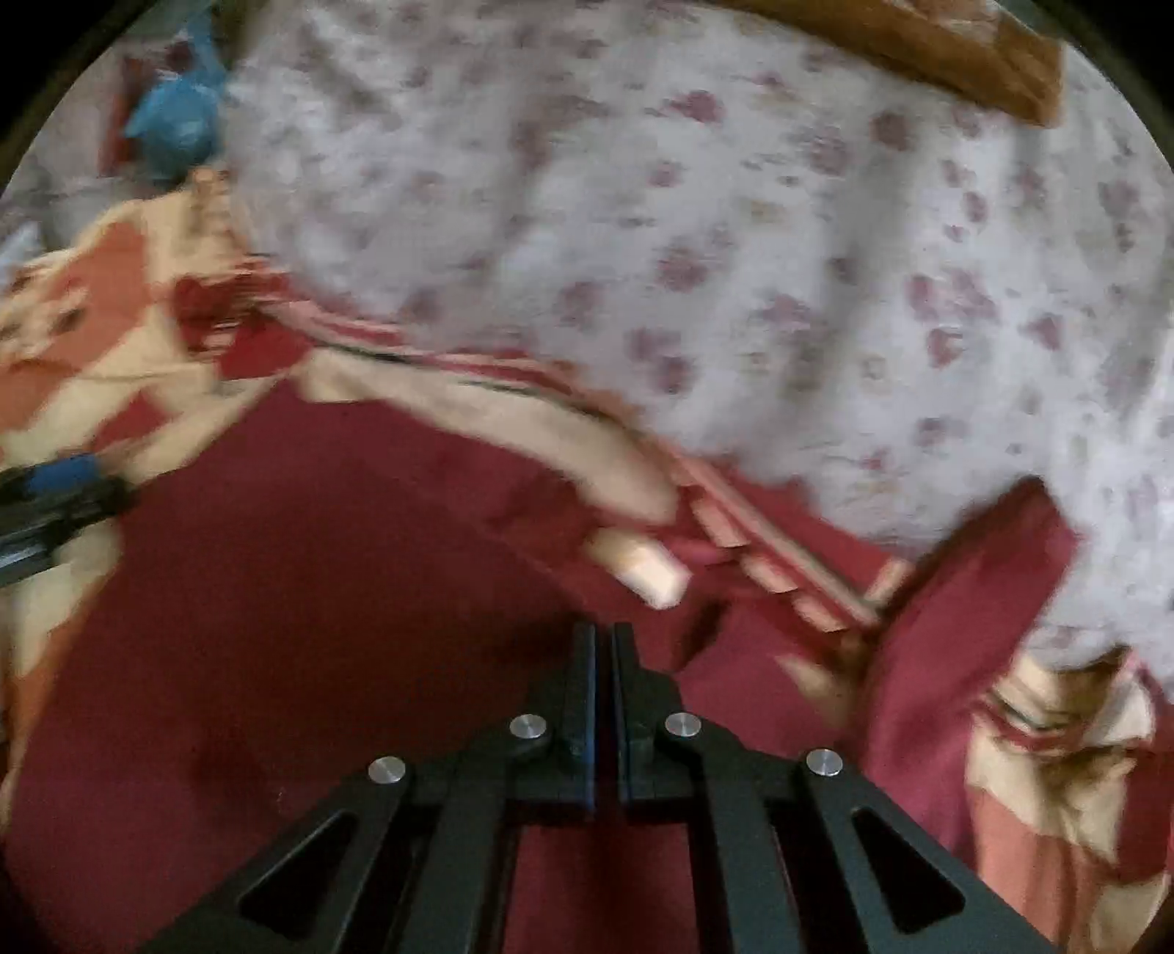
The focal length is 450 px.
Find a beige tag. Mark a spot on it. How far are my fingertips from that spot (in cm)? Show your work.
Where the fingertips would meet: at (594, 644), depth ≈ 12.9 cm
Beige tag: at (637, 561), depth ≈ 19.8 cm
Ahead = object depth - fingertip depth = 19.8 - 12.9 = 6.9 cm
Right of the fingertips ≈ 1.9 cm
Down from the fingertips ≈ -1.8 cm
Distance = sqrt(ahead^2 + right^2 + down^2) = sqrt(6.9^2 + 1.9^2 + (-1.8)^2) = 7.4 cm
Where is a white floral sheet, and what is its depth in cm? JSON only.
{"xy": [850, 279], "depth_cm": 17.6}
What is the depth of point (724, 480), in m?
0.219
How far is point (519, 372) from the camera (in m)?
0.243
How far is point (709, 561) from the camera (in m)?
0.211
